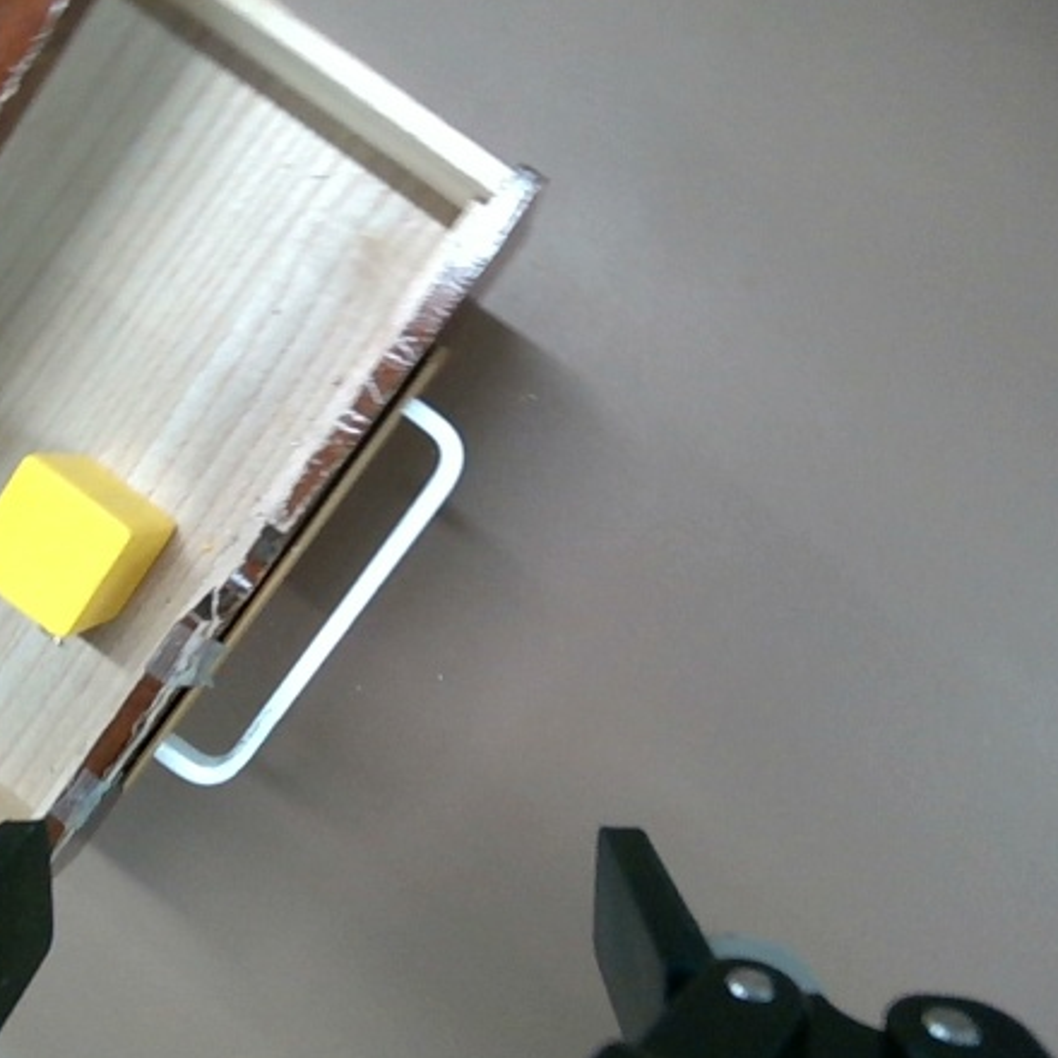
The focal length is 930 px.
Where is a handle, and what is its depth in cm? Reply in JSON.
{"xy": [337, 626], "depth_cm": 34.1}
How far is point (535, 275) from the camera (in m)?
0.472
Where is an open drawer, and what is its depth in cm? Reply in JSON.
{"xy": [102, 412], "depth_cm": 37.8}
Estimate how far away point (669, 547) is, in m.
0.465
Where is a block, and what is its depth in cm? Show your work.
Position in the image: (66, 542)
Endpoints: (16, 611), (115, 475)
Span in the image = √((115 - 16)² + (611 - 475)²) = 168 px
Actual span ≈ 6.5 cm
Distance = focal length · actual span / span in the image = 930 · 6.5 / 168 = 36.0 cm
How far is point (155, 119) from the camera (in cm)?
36.7
